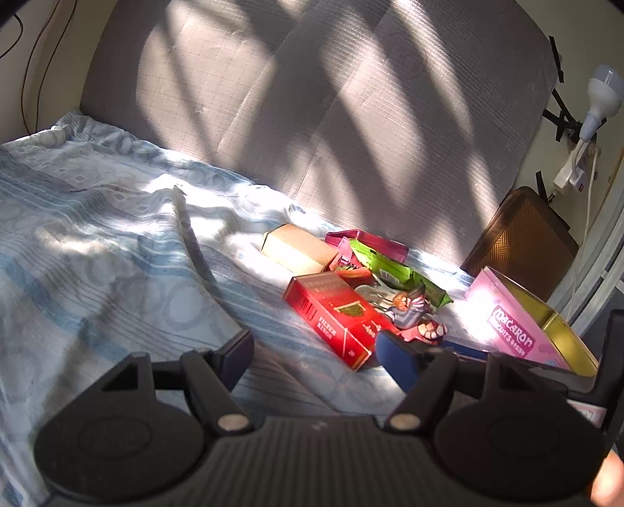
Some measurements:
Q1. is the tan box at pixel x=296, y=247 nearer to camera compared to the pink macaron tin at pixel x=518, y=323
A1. Yes.

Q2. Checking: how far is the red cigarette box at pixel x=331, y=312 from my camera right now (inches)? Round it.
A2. Looks like 9 inches.

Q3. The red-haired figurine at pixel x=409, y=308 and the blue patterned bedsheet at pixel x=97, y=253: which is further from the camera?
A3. the red-haired figurine

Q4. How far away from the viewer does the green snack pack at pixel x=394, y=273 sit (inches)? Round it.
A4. Approximately 11 inches.

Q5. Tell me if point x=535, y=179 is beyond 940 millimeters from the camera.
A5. No.

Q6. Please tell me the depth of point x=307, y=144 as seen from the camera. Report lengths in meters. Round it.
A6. It's 0.41 meters away.

